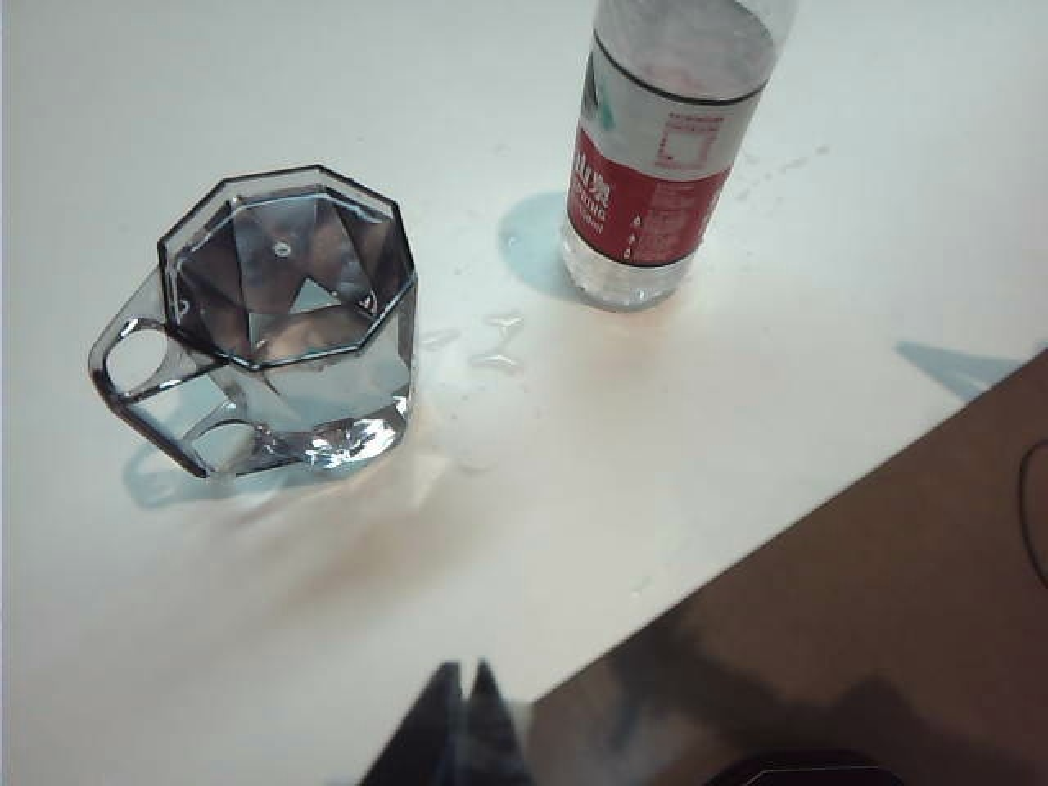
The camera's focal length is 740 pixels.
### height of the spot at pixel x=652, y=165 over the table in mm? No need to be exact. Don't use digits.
ninety-three millimetres

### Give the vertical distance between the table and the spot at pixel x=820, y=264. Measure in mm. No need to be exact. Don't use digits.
zero millimetres

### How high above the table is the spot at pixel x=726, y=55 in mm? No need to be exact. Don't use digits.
one hundred thirty-seven millimetres

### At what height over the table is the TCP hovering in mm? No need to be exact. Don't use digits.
one hundred ninety-seven millimetres

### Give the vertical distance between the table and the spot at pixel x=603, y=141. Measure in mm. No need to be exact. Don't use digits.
ninety-four millimetres

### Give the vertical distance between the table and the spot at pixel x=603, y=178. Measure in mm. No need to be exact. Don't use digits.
seventy-eight millimetres

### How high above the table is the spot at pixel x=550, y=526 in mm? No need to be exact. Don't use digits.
zero millimetres

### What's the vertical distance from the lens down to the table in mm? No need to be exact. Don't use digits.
two hundred ninety-nine millimetres

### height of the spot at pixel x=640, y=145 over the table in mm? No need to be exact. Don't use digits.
one hundred one millimetres

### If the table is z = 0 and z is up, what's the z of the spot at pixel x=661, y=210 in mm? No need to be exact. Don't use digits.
seventy millimetres

